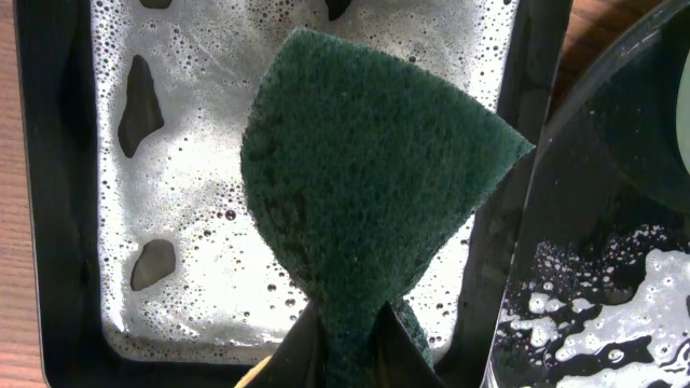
the sudsy sponge tray @ column 54, row 216 depth (cm) ... 15
distance between the green sponge @ column 367, row 184 and the sudsy sponge tray @ column 54, row 216 (cm) ... 15
the green sponge @ column 367, row 184 depth (cm) ... 8
3D dist the spot at pixel column 578, row 111 to the spot at pixel column 644, row 164 (cm) ... 5
est. distance the spot at pixel column 591, row 87 to the spot at pixel column 1, row 226 (cm) ... 29
lens-to-spot at pixel column 165, row 213 distance (cm) ... 16
distance from the spot at pixel column 629, row 43 to the spot at pixel column 165, row 213 (cm) ... 23
